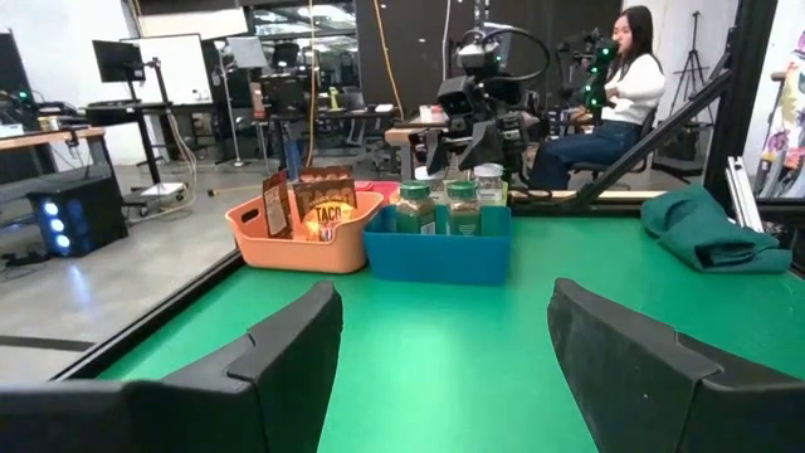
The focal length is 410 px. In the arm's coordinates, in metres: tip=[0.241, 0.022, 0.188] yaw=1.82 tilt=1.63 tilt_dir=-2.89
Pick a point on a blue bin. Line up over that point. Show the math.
Blue bin: at (439, 252)
Going straight down, the gripper lands: below the image
Offset right in the image ≈ 0.024 m
Offset up in the image ≈ 0.385 m
Image right, in the arm's axes = (cos(yaw), sin(yaw)) = (cos(1.82), sin(1.82)) = (-0.247, 0.969)
Image up, in the arm's axes = (-sin(yaw), cos(yaw)) = (-0.969, -0.247)
Move = offset right × image right + offset up × image up = 0.024 × (-0.247, 0.969) + 0.385 × (-0.969, -0.247) = (-0.379, -0.072) m
Target = tip + move = (0.241, 0.022) + (-0.379, -0.072) = (-0.138, -0.050) m
Distance to move = √((-0.379)² + (-0.072)²) = 0.386 m
Lined up before moving (within 0.02 m)? 0.386 ≥ 0.02, so no
